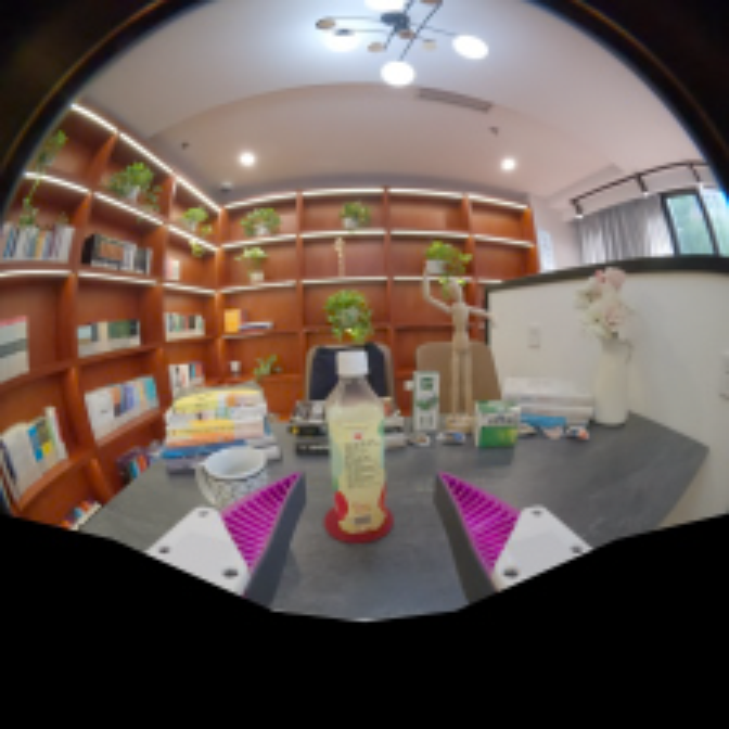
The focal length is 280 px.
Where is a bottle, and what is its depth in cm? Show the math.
Position in the image: (356, 414)
Opposite edges: (330, 447), (382, 447)
Apparent size = 382 − 330 = 52 px
Physical size ≈ 5.2 cm
Depth = focal length × physical size ÷ apparent size = 280 × 5.2 ÷ 52 = 28.0 cm
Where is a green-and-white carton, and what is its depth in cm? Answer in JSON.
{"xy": [496, 421], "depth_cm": 49.4}
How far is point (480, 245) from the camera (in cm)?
257.9
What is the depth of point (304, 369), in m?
2.615
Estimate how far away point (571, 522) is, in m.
0.243
